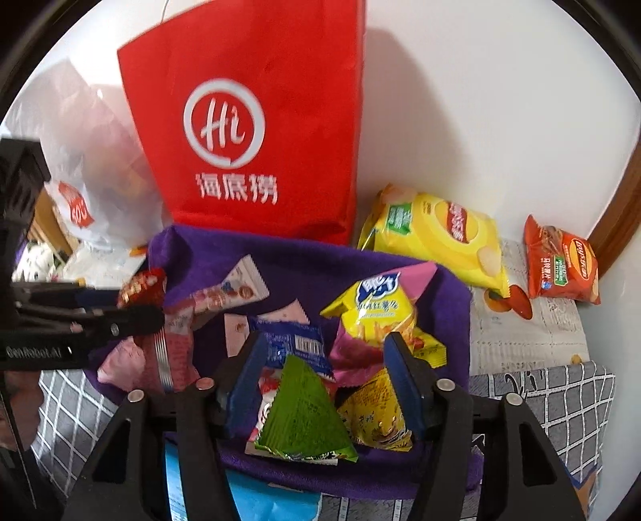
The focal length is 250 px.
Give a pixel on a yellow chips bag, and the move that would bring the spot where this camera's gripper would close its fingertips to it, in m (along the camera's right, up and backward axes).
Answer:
(432,236), offset (0.112, 0.076, -0.113)

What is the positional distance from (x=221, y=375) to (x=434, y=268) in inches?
6.85

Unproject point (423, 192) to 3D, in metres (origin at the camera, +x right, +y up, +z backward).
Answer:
(0.124, 0.102, -0.283)

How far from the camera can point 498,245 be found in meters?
0.25

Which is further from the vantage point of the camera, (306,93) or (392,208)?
(392,208)

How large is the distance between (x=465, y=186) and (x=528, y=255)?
5.42 inches

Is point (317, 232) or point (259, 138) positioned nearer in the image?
point (259, 138)

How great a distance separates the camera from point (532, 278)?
9.72 inches

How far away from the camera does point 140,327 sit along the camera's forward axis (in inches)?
4.52

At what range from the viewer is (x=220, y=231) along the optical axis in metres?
0.26

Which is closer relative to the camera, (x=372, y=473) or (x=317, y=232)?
(x=372, y=473)

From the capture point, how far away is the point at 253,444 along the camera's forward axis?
14.7 cm

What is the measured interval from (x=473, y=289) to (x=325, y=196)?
0.648ft

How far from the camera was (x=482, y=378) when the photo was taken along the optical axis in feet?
0.59

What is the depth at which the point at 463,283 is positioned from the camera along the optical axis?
220 millimetres

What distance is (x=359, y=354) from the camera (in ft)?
0.57

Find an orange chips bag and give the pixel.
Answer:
[561, 260]

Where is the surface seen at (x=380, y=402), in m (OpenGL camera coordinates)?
(0.030, -0.071, -0.120)

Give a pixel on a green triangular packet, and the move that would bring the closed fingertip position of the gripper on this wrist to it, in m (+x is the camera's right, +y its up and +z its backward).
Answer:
[300,417], offset (-0.014, -0.038, 0.018)

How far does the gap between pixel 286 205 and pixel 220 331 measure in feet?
0.43
